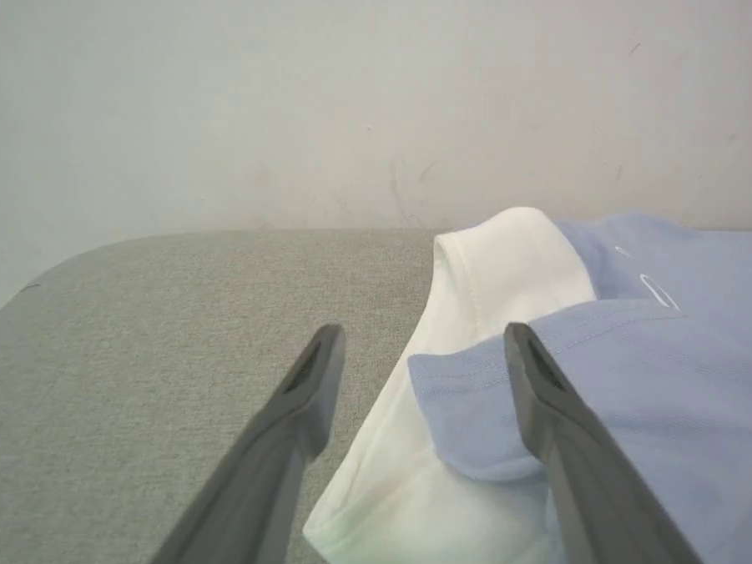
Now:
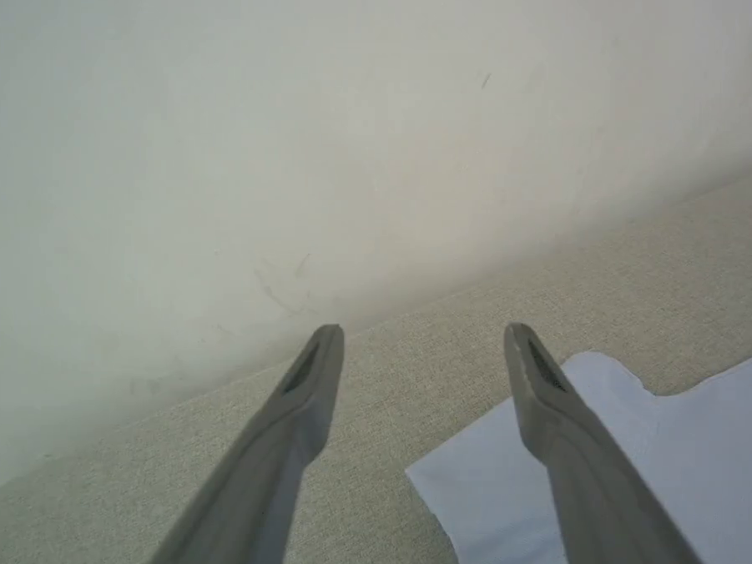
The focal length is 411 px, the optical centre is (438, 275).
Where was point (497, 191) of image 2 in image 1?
[613, 156]
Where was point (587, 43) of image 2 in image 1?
[730, 32]
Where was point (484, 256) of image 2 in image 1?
[583, 223]
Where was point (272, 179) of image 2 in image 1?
[431, 78]
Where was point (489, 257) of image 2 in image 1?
[588, 225]
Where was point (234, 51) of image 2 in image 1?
out of view
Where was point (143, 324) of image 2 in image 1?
[292, 178]
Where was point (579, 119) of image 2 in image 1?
[708, 107]
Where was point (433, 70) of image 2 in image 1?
[586, 19]
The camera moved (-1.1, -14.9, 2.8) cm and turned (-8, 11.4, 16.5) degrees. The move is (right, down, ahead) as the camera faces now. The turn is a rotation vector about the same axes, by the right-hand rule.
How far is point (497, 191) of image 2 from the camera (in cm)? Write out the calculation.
Match in image 1: (613, 156)
Lens distortion: small
Without the rotation = (613, 156) rotated by (8, -11.4, -16.5) degrees = (483, 65)
Parallax in y = 65 - 191 = -126 px
Pixels from centre = 65 - 275 = -210 px
Depth = (focal length * move down - pixels from centre * move ahead) / parallax = (411 * (-14.9) - (-210) * 2.8) / (-126) = (-6123.9 - (-588)) / (-126) = -5535.9 / (-126) = 43.9 cm
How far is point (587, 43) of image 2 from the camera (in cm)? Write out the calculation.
Match in image 1: (730, 32)
Lens distortion: too large to triangulate
Estimated depth ≈ 36.8 cm
